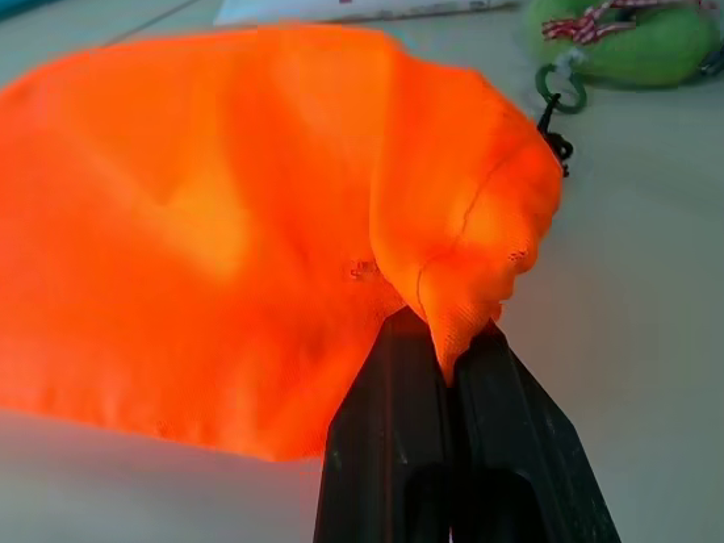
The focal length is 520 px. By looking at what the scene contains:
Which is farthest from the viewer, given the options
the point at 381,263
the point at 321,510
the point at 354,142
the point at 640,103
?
the point at 640,103

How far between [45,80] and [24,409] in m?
0.100

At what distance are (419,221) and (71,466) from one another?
3.60 inches

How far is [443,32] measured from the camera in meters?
0.250

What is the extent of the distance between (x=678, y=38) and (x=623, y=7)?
0.026 metres

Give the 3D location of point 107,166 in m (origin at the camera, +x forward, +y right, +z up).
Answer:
(0.143, -0.069, 0.028)

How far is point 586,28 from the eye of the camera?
20.3 cm

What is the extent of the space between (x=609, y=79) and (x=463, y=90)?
0.461ft

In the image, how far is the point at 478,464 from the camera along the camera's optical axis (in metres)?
0.060

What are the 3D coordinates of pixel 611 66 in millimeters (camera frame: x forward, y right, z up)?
(201, 99, 81)

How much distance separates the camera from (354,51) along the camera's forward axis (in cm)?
11.4

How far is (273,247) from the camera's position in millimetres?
111

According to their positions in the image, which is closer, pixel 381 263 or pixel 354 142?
pixel 381 263

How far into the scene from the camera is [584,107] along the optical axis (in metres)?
0.198

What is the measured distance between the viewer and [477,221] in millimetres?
83

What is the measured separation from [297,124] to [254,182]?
0.016 metres

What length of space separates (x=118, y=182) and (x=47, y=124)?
36 millimetres

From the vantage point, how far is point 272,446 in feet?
0.331

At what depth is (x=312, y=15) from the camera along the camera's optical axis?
27.1cm

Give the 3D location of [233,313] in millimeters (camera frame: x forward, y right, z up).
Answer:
(109, -27, -9)

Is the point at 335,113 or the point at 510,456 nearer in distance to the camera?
the point at 510,456

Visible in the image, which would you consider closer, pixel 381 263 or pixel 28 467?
pixel 381 263

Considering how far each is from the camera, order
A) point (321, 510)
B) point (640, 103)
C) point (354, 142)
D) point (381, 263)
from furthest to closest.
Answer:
point (640, 103) > point (354, 142) > point (381, 263) > point (321, 510)
